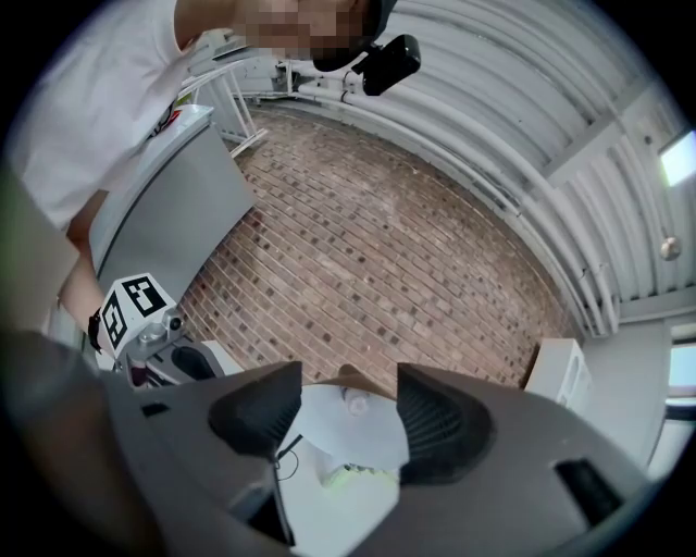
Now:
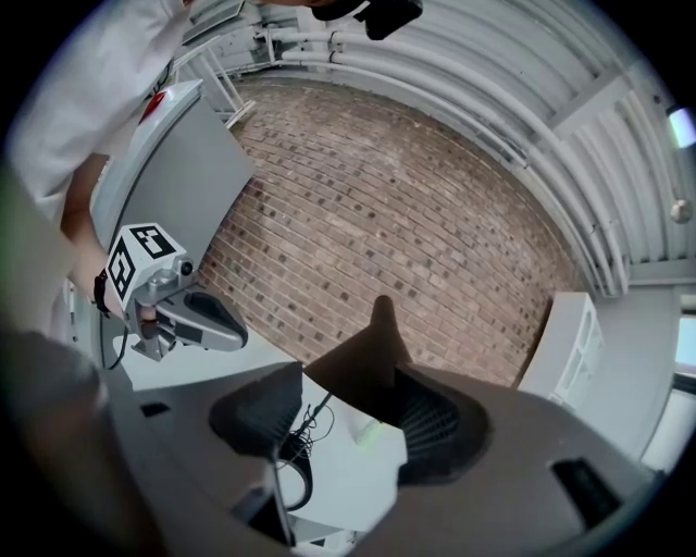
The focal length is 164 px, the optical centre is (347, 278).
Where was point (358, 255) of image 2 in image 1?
[344, 298]
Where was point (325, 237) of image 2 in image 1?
[314, 277]
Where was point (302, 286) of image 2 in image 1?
[286, 323]
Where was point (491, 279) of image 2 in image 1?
[476, 328]
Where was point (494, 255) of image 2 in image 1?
[481, 303]
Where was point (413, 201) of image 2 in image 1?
[404, 249]
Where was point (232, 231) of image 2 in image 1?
[226, 256]
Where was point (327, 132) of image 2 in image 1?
[330, 172]
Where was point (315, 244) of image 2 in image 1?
[304, 282]
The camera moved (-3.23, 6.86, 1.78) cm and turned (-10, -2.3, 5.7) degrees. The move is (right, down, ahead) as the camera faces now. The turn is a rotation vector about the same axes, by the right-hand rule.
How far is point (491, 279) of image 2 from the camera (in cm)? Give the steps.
Same point in image 1: (476, 328)
Lens distortion: too large to triangulate
Depth ~ 77.5 cm
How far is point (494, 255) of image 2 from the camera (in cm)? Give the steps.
Same point in image 1: (481, 303)
Lens distortion: too large to triangulate
Depth ~ 78.1 cm
